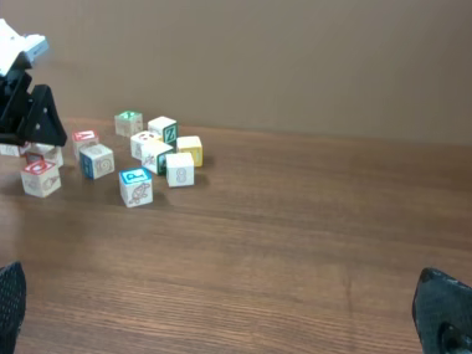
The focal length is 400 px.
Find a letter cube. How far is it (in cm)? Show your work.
Location: (40, 173)
Edges: (23, 183), (59, 174)
Apparent span = sqrt((59 - 23)**2 + (183 - 174)**2) = 37 px
Physical span ~ 4.0 cm
Depth = focal length * physical span / apparent span = 400 * 4.0 / 37 = 43.2 cm
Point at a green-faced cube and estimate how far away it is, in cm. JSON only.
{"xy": [164, 127], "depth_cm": 54.9}
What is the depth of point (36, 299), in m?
0.32
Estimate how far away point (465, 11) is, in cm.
53.2
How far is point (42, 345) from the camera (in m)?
0.28
